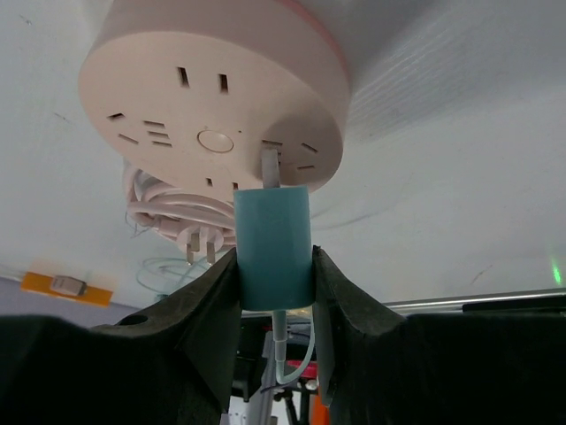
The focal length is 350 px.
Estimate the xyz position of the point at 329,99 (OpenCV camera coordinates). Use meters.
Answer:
(0.012, -0.034, 0.107)

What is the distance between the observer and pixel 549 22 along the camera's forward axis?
0.102 meters

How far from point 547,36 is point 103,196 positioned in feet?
0.912

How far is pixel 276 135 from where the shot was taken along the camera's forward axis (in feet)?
0.405

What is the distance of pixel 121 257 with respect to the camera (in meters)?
0.438

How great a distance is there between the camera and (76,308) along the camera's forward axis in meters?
0.851

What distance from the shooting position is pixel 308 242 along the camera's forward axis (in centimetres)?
12.8

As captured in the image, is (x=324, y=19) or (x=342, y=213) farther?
(x=342, y=213)

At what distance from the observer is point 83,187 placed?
0.846ft

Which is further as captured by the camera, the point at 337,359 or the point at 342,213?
the point at 342,213

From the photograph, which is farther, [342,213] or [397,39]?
[342,213]

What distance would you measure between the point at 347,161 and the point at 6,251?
0.553 metres

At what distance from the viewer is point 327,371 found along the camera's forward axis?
0.297 feet

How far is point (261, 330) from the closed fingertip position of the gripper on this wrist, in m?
0.683

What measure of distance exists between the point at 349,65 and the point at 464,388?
0.387 feet

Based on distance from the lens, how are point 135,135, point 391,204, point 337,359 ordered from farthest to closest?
point 391,204 → point 135,135 → point 337,359

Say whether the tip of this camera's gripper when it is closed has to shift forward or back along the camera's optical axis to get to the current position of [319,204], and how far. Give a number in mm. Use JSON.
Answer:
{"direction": "forward", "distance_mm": 81}

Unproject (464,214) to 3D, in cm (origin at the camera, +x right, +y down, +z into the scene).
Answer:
(10.9, 0.2, 21.5)

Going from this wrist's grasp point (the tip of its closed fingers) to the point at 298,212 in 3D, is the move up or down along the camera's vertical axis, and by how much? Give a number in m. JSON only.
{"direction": "up", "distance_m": 0.018}

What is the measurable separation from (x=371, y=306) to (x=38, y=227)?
0.411 metres

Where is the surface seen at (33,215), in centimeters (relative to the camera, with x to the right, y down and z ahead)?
(-25.1, 0.5, 33.6)

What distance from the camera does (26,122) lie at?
189 mm

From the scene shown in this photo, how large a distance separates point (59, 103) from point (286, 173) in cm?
12.1

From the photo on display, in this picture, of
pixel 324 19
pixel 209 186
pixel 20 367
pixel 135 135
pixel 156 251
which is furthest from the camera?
pixel 156 251

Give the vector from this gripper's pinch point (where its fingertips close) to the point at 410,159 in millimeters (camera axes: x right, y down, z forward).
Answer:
(65, -44, 23)

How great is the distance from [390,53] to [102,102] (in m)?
0.101

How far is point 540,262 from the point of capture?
267mm
